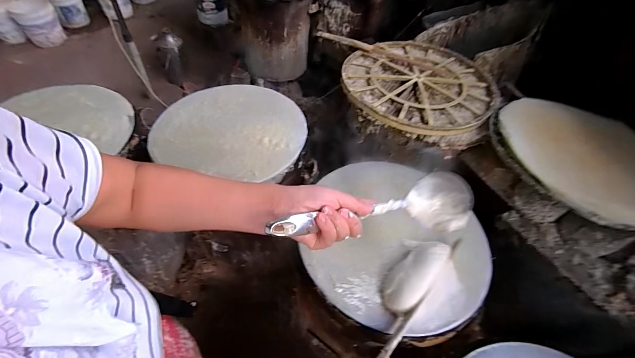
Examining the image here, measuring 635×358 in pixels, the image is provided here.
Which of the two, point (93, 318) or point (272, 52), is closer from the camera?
point (93, 318)

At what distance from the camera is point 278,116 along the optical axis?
76.6 centimetres

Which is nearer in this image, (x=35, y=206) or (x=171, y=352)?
(x=35, y=206)

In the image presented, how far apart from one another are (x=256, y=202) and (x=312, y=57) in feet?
5.266

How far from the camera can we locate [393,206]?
0.438 m

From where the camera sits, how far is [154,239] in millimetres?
930

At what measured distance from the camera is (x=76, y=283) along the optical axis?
19.6 centimetres

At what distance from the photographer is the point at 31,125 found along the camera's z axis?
0.723 ft

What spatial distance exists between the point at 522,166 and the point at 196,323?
3.996 feet

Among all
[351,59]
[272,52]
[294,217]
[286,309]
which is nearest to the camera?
[294,217]

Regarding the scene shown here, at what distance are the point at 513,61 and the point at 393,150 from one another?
575 mm

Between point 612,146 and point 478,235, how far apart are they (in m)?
0.379

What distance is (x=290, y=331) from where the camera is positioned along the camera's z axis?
3.864ft

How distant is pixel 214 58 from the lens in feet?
6.990

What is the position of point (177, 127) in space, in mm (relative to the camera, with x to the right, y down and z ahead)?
(-343, -126, 735)

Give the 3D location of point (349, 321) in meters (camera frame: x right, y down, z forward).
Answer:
(0.053, 0.235, 0.496)

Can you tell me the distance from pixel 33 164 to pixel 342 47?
1656mm

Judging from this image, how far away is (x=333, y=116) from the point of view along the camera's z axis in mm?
1905

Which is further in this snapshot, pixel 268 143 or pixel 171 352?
pixel 268 143

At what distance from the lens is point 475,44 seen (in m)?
1.241

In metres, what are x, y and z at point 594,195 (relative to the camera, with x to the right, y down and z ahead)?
(0.506, 0.031, 0.550)

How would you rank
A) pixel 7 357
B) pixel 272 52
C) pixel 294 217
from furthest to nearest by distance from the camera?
pixel 272 52 → pixel 294 217 → pixel 7 357

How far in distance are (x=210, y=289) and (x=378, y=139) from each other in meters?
0.920
